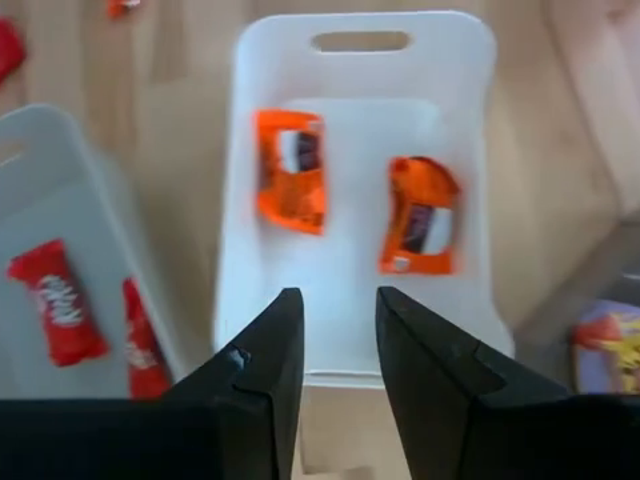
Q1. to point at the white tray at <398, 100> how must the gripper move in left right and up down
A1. right: 5.1 cm, up: 3.8 cm

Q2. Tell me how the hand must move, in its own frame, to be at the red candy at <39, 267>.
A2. left: 18.9 cm, down: 6.3 cm, forward: 16.5 cm

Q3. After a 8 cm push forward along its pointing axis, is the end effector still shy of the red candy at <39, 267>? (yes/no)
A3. yes

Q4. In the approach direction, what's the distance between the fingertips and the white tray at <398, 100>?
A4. 22.3 cm

